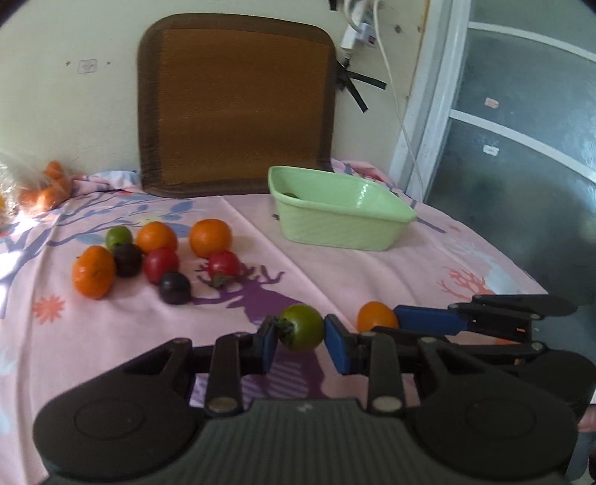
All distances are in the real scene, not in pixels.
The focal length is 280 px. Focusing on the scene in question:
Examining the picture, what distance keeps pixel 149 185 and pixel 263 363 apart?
407 mm

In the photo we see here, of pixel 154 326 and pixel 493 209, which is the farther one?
pixel 493 209

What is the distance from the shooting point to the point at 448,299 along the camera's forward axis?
0.27 meters

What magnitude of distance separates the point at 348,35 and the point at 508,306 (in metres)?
0.56

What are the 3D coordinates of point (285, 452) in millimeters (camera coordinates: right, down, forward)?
(-4, 38, 44)

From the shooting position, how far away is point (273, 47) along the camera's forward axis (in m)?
0.39

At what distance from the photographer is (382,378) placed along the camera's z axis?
0.234ft

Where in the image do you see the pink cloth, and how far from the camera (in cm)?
(372, 269), 28.1 cm

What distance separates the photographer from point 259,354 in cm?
10.1

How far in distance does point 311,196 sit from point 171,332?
12.18 inches

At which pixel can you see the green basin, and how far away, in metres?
(342, 220), 0.281 metres

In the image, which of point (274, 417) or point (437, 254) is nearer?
point (274, 417)

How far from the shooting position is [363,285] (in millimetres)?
250

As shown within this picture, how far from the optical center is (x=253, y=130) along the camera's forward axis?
462mm

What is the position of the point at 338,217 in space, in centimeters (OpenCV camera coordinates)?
(3.3, -3.9, 27.8)

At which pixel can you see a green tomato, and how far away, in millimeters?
(302,327), 138 millimeters

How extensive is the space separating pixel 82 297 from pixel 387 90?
0.73 m

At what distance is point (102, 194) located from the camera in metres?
0.34

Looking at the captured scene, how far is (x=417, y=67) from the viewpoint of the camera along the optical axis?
22.96 inches

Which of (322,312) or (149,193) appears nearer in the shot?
(322,312)
